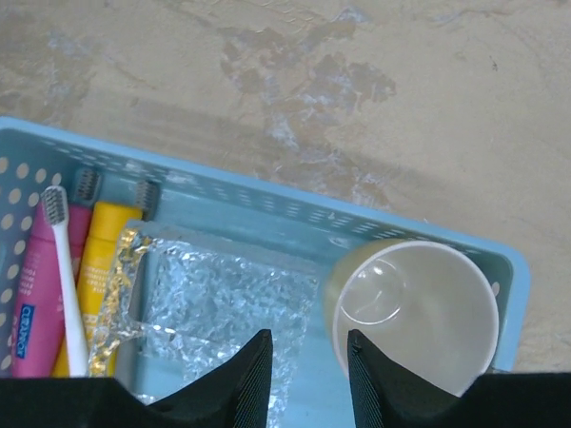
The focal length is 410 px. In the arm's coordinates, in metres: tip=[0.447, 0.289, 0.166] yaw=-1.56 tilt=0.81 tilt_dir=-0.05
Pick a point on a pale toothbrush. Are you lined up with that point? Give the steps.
Pale toothbrush: pixel (55, 204)
Spot straight below the gripper: (298, 301)
Gap right in the picture ≈ -0.137 m
Gap up in the picture ≈ 0.059 m
Picture right, in the arm's axes = (cos(yaw), sin(yaw)) = (cos(-1.56), sin(-1.56)) = (0.011, -1.000)
Picture up, in the arm's axes = (-sin(yaw), cos(yaw)) = (1.000, 0.011)
Move = gap right × picture right + gap up × picture up = -0.137 × (0.011, -1.000) + 0.059 × (1.000, 0.011) = (0.057, 0.138) m
Target = tip + move = (0.447, 0.289) + (0.057, 0.138) = (0.504, 0.427) m
Distance to move = √(0.057² + 0.138²) = 0.149 m
Lined up (within 0.02 m)? 0.149 ≥ 0.02, so no
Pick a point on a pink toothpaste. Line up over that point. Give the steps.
Pink toothpaste: pixel (38, 327)
Spot straight below the gripper: (298, 301)
Gap right in the picture ≈ -0.153 m
Gap up in the picture ≈ -0.010 m
Picture right, in the arm's axes = (cos(yaw), sin(yaw)) = (cos(-1.56), sin(-1.56)) = (0.011, -1.000)
Picture up, in the arm's axes = (-sin(yaw), cos(yaw)) = (1.000, 0.011)
Move = gap right × picture right + gap up × picture up = -0.153 × (0.011, -1.000) + (-0.010) × (1.000, 0.011) = (-0.012, 0.153) m
Target = tip + move = (0.447, 0.289) + (-0.012, 0.153) = (0.435, 0.442) m
Distance to move = √((-0.012)² + 0.153²) = 0.153 m
Lined up already (within 0.02 m)? 0.153 ≥ 0.02, so no
